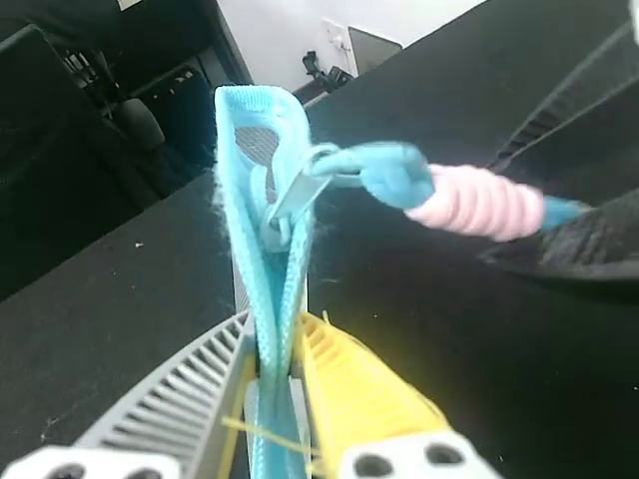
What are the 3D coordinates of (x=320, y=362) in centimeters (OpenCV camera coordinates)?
(0.0, 2.8, 10.6)

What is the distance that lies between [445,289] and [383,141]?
242mm

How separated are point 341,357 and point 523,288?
257 millimetres

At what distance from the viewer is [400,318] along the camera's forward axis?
0.36 m

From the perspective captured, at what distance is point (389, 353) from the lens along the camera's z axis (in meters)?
0.34

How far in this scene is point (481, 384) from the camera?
290 millimetres

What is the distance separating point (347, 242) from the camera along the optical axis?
0.45 meters

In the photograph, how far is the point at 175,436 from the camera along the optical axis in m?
0.08

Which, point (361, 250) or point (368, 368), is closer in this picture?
point (368, 368)

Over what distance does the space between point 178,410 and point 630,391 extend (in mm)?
260

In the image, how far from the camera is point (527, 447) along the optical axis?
25.4 centimetres

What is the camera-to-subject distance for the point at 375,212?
462 millimetres

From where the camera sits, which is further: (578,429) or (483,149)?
(483,149)

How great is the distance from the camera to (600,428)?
0.797ft

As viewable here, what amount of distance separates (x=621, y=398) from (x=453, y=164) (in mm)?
263

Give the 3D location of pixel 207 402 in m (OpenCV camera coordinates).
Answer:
(-0.023, 0.032, 0.091)

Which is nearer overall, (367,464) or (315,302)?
(367,464)

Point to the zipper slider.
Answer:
(300,191)
